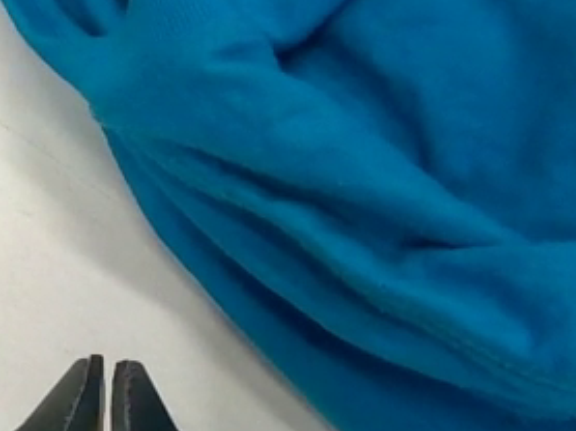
Query: Report the depth value at point (144,131).
Result: About 180mm.
Query: Verify: point (506,315) has smaller depth from the camera than point (454,183). Write 1 for yes and 0 for no.
Result: 1
Query: Please compute the straight-line distance between point (560,34) and point (228,17).
Result: About 65mm.
Query: What's the depth of point (237,21) in this frame?
Result: About 173mm.
Query: I want to know how far point (560,34) is from the camera.
Result: About 173mm.
Query: Using depth, how far is point (454,183) from point (144,131)?
Result: About 68mm.
